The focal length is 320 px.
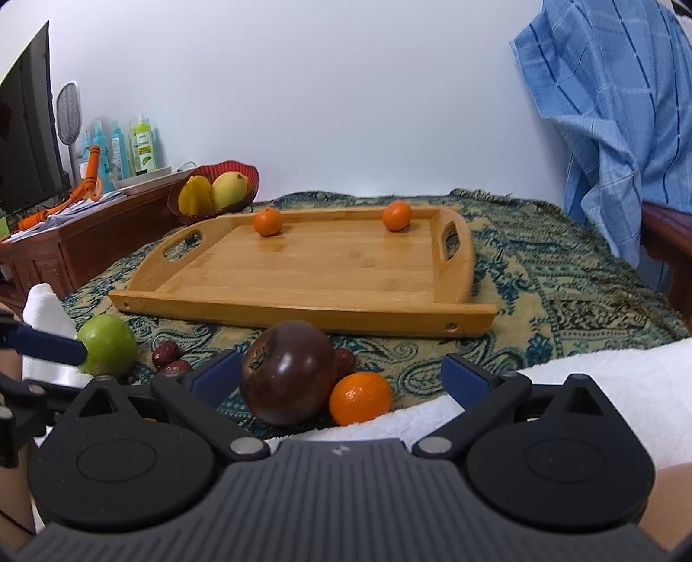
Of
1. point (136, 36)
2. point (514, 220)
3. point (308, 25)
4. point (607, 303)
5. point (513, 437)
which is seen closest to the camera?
point (513, 437)

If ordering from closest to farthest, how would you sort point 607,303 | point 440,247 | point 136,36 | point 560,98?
point 607,303, point 440,247, point 560,98, point 136,36

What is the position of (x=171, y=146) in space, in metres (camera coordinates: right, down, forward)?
(-0.545, -0.409, 0.856)

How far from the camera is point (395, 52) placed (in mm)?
626

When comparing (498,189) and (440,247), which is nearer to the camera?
(440,247)

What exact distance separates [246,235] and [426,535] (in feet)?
1.477

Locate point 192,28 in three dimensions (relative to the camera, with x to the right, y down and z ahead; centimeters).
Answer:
(-45.2, -74.1, 67.2)

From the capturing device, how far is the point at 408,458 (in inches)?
2.07

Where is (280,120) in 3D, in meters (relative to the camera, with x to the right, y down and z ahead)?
(-0.163, -0.404, 0.761)

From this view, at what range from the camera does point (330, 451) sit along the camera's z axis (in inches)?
2.17

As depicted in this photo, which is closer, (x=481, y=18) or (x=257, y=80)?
(x=481, y=18)

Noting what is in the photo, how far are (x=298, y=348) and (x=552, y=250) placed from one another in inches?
13.21

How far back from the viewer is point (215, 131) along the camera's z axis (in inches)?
31.81

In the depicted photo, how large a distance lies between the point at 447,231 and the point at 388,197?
34.7 centimetres

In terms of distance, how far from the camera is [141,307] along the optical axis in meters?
0.282

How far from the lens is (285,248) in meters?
0.386

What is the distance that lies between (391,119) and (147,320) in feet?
2.204

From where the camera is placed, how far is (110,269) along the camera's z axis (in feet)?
1.546

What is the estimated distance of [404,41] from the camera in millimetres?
607

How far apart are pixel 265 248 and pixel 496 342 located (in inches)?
11.34

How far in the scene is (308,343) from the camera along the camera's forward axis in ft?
0.559

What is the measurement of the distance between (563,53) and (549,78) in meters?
0.086

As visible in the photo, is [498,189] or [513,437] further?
[498,189]
